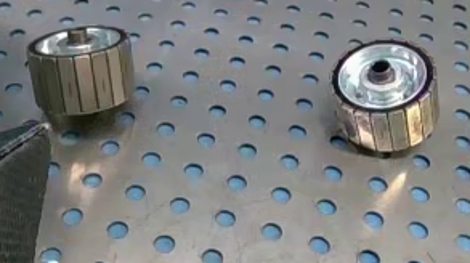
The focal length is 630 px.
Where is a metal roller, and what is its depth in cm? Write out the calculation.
Location: (84, 72)
Endpoints: (31, 77), (132, 64)
Size in the image = √((132 - 31)² + (77 - 64)²) = 102 px
Real size ≈ 3.5 cm
Distance = focal length × real size / size in the image = 630 × 3.5 / 102 = 21.6 cm
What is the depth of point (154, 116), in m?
0.234
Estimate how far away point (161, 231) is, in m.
0.197
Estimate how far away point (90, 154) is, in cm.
21.9
